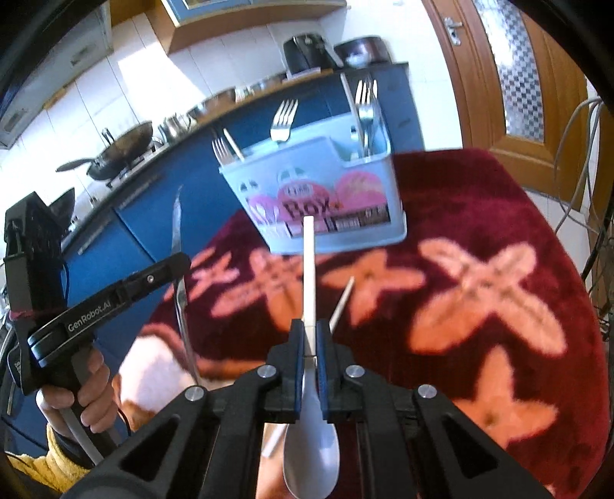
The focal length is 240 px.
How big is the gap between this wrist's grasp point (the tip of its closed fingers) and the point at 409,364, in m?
0.082

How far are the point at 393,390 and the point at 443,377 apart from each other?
92mm

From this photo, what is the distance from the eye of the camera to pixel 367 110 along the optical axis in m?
0.204

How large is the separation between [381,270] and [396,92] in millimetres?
1345

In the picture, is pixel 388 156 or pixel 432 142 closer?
pixel 388 156

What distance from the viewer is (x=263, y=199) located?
0.262 meters

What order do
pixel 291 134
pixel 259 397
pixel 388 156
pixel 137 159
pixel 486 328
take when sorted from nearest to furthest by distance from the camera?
pixel 259 397 → pixel 486 328 → pixel 388 156 → pixel 291 134 → pixel 137 159

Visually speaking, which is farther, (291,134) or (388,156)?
(291,134)

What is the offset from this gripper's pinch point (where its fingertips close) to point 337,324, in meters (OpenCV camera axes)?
(0.024, 0.014, 0.071)

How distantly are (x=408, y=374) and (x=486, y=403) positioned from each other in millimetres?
65

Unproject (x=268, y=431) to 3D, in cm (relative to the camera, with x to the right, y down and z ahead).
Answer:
(-3.0, 12.6, 14.7)

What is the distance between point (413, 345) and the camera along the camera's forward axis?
6.21 inches

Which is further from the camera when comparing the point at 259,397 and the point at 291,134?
the point at 291,134

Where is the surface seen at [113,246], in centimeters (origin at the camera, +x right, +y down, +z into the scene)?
(-58.1, -6.2, 52.3)

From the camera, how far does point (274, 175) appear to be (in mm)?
232

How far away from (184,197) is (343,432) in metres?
0.712

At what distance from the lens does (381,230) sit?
25.3 centimetres

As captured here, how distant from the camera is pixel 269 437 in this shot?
14.3cm

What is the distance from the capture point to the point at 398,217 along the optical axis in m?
0.244

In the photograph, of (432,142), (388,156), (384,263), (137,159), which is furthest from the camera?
(432,142)

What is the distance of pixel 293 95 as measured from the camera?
69.8cm

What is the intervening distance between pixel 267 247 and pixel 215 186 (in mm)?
460

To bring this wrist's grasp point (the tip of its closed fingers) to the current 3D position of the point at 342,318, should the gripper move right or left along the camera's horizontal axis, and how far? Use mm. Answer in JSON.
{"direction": "right", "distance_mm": 29}

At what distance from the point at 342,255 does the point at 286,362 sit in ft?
0.643

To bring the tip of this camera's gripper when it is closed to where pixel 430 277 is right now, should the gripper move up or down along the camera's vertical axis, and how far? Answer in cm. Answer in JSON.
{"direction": "up", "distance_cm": 2.7}

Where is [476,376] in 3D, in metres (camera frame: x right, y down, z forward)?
(0.115, 0.075, 0.118)

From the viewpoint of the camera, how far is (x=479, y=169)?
11.67 inches
